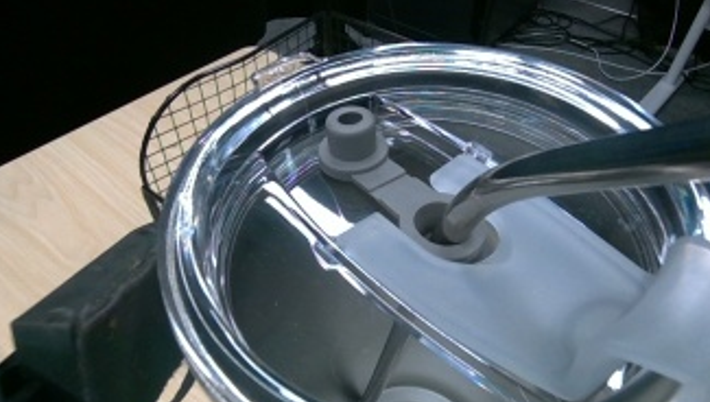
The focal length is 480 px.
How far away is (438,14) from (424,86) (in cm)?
171.4

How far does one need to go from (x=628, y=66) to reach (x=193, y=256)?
2.12m

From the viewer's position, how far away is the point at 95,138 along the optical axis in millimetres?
553

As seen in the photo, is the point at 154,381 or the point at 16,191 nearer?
the point at 154,381

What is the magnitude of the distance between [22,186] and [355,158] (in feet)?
1.72

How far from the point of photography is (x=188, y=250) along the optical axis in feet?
0.26

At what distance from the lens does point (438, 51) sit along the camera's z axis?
4.49 inches

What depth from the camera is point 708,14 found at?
147.3cm

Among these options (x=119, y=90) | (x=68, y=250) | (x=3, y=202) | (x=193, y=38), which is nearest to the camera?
(x=68, y=250)

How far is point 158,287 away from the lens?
2.92 inches

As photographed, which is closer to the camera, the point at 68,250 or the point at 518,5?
the point at 68,250

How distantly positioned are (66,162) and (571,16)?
214.6 cm

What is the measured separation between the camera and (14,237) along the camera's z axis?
0.45m

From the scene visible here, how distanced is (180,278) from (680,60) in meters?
2.02

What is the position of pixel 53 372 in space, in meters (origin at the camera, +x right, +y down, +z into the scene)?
(-0.037, 0.021, 0.060)

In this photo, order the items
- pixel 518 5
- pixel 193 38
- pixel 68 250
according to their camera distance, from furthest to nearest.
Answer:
pixel 518 5, pixel 193 38, pixel 68 250

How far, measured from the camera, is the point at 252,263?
3.66 inches

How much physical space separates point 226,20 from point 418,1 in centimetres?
66.8

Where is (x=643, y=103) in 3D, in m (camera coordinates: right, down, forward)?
(1.016, -0.343, 1.604)

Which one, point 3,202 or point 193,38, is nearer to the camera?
point 3,202

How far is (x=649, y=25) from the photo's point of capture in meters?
1.77

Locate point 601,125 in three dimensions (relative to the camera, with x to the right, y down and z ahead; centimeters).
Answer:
(5.4, -1.6, 9.9)

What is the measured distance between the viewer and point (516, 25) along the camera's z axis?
198.2cm
